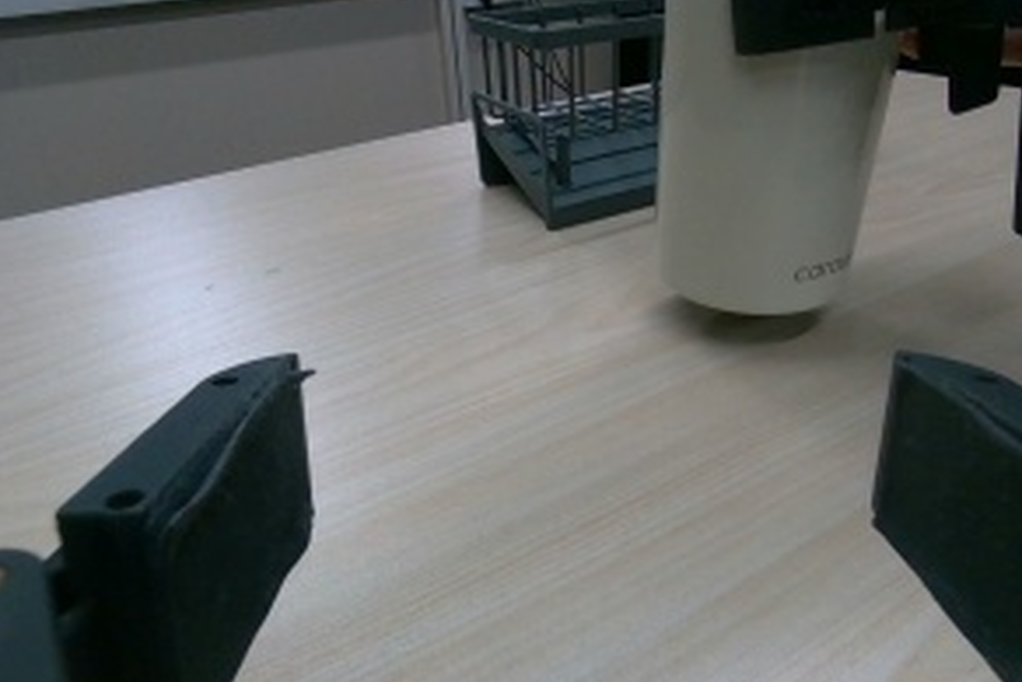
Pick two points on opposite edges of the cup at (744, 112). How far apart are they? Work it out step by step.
Physical size: about 7.6 cm
Edge pixels: (664, 108), (884, 119)
Size in the image = sqrt((884 - 664)^2 + (119 - 108)^2) = 220 px
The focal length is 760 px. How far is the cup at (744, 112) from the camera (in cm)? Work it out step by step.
Depth = focal length * physical size / size in the image = 760 * 7.6 / 220 = 26.3 cm
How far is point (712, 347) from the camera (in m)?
0.309
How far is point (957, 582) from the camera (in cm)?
8.4
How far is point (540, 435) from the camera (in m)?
0.266
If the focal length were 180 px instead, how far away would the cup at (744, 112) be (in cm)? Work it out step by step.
Depth = focal length * physical size / size in the image = 180 * 7.6 / 220 = 6.2 cm
